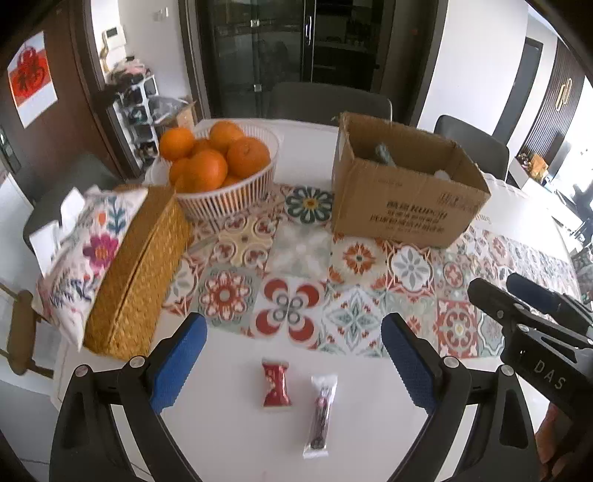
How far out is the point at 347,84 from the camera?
130.0 cm

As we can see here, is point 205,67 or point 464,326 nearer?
point 464,326

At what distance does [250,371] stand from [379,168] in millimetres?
295

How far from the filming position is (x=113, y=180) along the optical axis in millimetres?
546

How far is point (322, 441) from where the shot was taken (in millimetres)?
197

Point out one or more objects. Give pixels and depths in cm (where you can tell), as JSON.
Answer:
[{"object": "floral cloth cover", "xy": [92, 247]}, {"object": "open cardboard box", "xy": [404, 200], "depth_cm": 28.1}]

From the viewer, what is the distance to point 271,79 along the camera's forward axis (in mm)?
1204

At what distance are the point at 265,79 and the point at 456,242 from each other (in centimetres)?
150.8

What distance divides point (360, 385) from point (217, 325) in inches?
8.12

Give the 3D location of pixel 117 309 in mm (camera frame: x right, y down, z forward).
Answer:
(-202, 66, 198)

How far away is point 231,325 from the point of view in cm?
28.8

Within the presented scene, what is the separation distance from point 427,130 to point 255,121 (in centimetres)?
122.6

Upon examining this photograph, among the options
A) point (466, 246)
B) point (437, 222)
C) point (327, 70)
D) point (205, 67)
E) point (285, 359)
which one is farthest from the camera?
point (327, 70)

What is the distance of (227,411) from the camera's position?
8.83 inches

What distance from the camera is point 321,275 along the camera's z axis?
13.05 inches

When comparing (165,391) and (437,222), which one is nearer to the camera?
(165,391)

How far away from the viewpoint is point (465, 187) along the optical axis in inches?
9.22

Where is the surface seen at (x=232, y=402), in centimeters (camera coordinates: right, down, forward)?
(-7.6, 18.8, 23.2)
